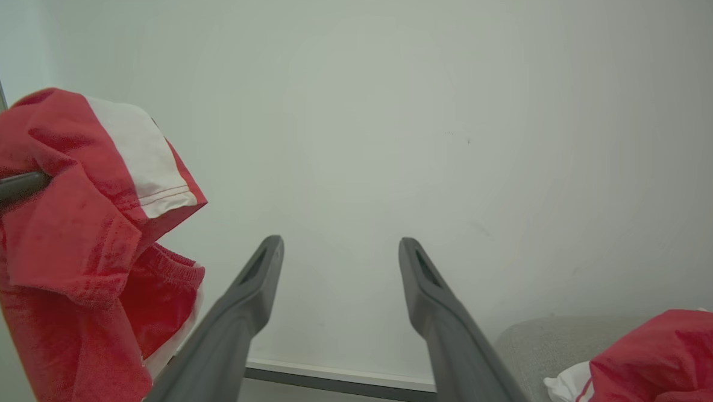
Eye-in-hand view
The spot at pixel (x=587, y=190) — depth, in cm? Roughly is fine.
Approximately 50 centimeters.

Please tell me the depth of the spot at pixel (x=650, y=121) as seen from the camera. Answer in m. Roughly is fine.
The spot at pixel (x=650, y=121) sits about 0.46 meters away.

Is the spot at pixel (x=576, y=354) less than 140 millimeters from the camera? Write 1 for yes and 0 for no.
0

